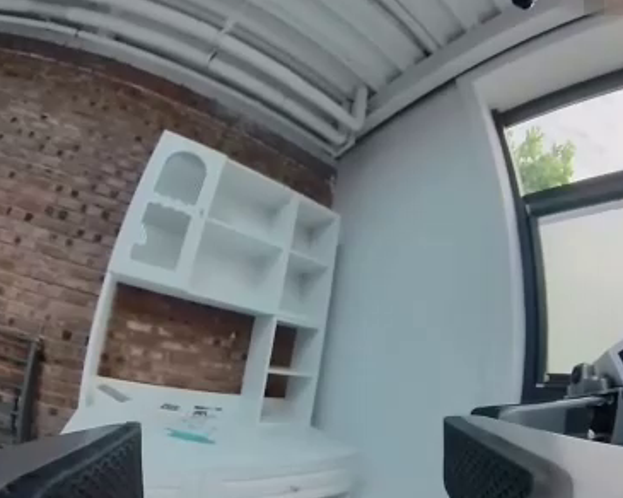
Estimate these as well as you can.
Pixel [209, 202] has a depth from the camera of one hundred six centimetres.
Pixel [210, 227] sits one hundred eleven centimetres from the camera.
Checking pixel [118, 405] against pixel [280, 161], the farther from the camera turns out to be pixel [280, 161].
From the lens, pixel [340, 362] is about one hundred twenty-seven centimetres away.
In the real scene, pixel [210, 227] and pixel [320, 196] are separated by one hundred centimetres, point to point.
The real-world distance between pixel [390, 418] and pixel [340, 362] is approximately forty-one centimetres.
The distance from the camera to pixel [320, 196] is one hundred ninety-two centimetres.
In this image, the depth of pixel [390, 418] is roughly ninety-two centimetres.
